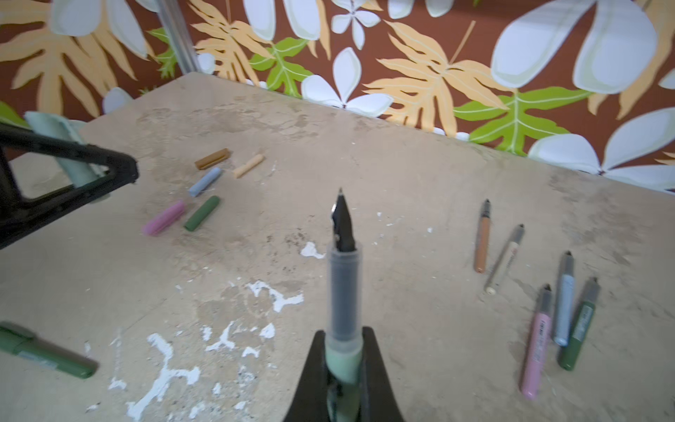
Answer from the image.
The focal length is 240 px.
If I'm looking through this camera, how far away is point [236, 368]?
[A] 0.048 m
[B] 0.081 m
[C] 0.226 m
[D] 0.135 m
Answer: C
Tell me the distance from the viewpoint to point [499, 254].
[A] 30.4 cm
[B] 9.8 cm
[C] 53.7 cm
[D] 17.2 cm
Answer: A
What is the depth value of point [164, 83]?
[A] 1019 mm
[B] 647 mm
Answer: B
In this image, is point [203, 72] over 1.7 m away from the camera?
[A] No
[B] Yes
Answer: A
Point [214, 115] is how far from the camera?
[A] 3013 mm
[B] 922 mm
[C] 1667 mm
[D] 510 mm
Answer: D
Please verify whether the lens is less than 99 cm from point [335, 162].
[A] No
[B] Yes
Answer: B
